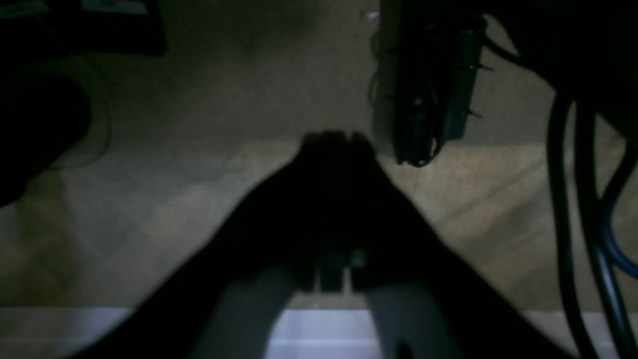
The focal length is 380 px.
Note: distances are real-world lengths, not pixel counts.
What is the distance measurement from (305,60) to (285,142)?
0.159 metres

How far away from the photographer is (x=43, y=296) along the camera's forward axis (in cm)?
104.9

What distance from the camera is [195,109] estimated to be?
65.2 centimetres

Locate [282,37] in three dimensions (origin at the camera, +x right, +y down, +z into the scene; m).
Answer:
(-0.054, -0.210, 0.567)

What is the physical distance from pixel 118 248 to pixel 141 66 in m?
0.490

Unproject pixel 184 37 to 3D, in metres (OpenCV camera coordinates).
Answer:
(-0.198, -0.210, 0.569)

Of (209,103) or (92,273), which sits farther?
(92,273)

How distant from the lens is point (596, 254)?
143 mm

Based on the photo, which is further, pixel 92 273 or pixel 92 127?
pixel 92 273

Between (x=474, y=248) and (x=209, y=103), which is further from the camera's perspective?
(x=474, y=248)

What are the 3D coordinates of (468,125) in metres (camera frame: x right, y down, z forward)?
(0.275, -0.098, 0.692)

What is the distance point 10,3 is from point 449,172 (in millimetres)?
744

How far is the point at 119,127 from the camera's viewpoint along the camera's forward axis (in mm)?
683

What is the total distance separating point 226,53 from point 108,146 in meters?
0.307

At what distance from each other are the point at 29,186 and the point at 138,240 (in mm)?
236

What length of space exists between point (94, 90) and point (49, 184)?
0.911 feet

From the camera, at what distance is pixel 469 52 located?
1.777ft

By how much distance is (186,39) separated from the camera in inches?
22.47

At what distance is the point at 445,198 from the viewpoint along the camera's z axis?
804 millimetres

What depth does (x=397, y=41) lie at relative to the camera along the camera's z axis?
0.572 meters

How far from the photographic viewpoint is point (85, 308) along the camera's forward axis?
1080 mm
